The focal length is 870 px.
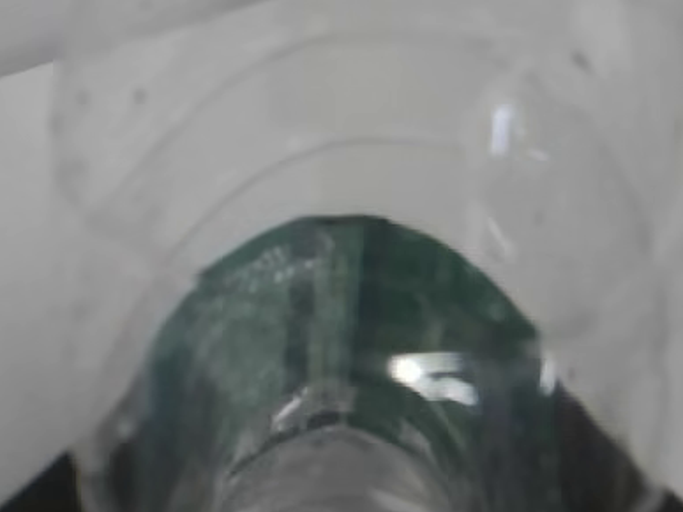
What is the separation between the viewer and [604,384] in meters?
0.208

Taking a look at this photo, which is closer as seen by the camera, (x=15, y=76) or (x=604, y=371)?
(x=604, y=371)

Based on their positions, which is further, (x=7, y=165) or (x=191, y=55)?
(x=191, y=55)

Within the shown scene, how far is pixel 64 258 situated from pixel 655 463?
148 millimetres

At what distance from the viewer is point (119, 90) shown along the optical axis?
0.889 ft

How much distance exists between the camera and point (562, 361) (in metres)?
0.211

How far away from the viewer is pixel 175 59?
0.935 ft

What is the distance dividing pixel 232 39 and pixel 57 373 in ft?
0.469

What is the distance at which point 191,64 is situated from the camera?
28.5 cm

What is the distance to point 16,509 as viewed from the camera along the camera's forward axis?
0.081 m

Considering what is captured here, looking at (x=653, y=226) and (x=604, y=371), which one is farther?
(x=653, y=226)

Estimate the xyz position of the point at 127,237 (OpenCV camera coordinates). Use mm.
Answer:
(-56, -5, 230)

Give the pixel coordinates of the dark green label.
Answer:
(345, 295)

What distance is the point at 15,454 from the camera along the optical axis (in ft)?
0.611

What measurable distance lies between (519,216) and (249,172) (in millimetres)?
79

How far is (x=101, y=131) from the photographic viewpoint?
0.258 meters

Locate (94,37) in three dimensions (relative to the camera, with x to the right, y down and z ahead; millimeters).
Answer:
(-83, -73, 287)
